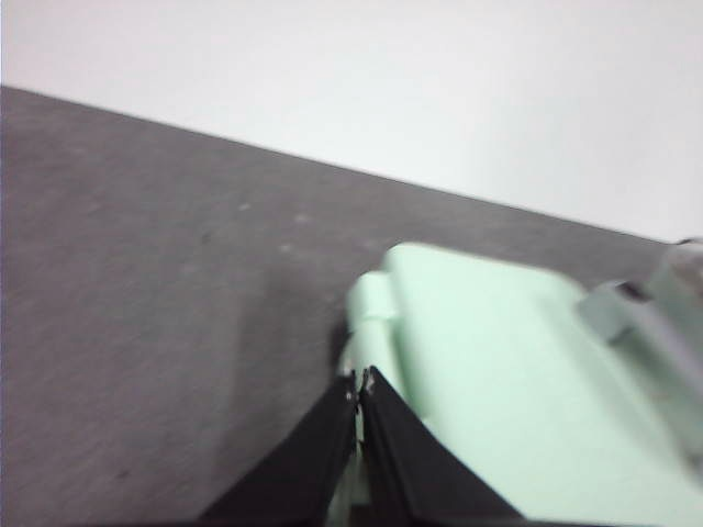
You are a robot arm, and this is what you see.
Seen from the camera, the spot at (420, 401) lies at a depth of 0.253 meters.
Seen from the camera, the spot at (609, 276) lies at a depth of 0.672 meters.
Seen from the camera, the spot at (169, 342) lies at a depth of 0.341 meters.
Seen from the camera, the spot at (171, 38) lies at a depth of 0.619 meters.
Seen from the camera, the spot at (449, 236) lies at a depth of 0.633 meters.
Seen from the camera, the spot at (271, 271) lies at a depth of 0.449 meters.
